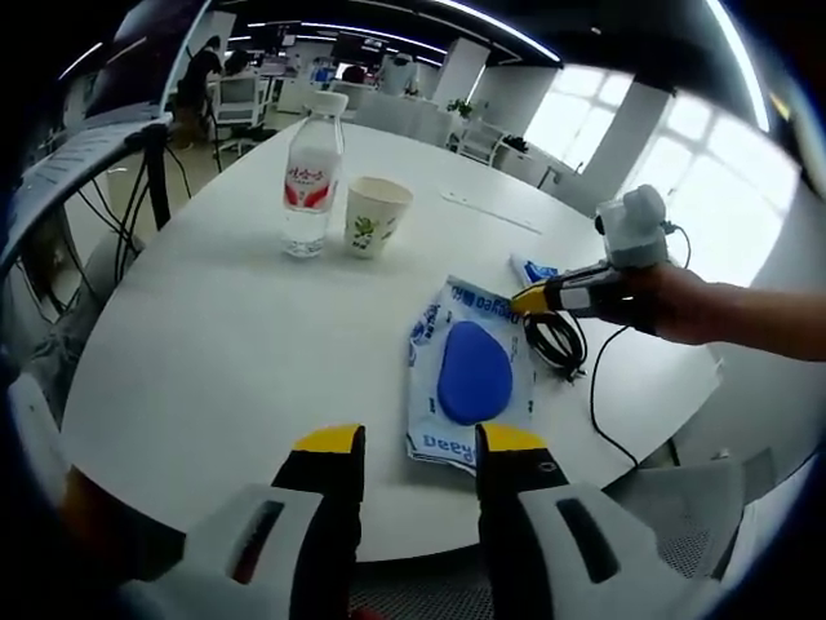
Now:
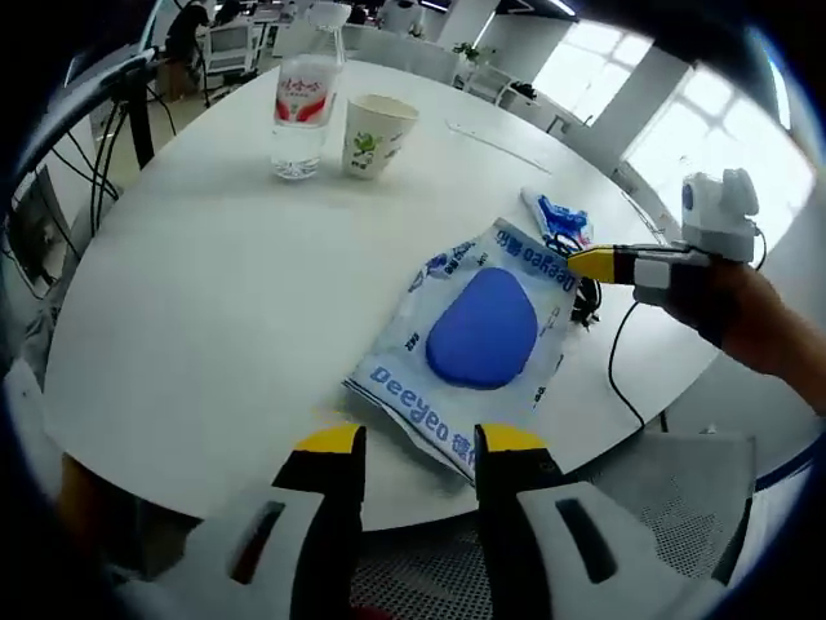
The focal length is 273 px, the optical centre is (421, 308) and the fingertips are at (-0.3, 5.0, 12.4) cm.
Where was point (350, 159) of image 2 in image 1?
[351, 240]
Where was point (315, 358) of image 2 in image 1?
[327, 416]
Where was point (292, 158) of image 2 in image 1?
[300, 238]
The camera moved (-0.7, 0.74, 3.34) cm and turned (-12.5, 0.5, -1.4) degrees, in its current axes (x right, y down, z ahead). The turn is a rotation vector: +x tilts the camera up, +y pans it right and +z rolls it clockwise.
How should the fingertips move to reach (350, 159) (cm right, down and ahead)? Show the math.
Same point in image 1: (351, 240)
Lens distortion: too large to triangulate
Estimated depth ≈ 24.0 cm
Right of the camera ≈ -7.2 cm
Down from the camera ≈ -15.0 cm
Offset = (right, down, depth) − fingertips = (-7.2, -15.0, 24.0) − (-0.3, 5.0, 12.4) = (-6.9, -20.0, 11.6) cm
Between the fingers? no
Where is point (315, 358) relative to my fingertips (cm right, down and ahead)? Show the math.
Same point in image 1: (327, 416)
Lens distortion: too large to triangulate
Estimated depth ≈ 15.3 cm
Right of the camera ≈ -6.3 cm
Down from the camera ≈ 3.0 cm
Offset = (right, down, depth) − fingertips = (-6.3, 3.0, 15.3) − (-0.3, 5.0, 12.4) = (-6.0, -2.0, 2.9) cm
Between the fingers? no
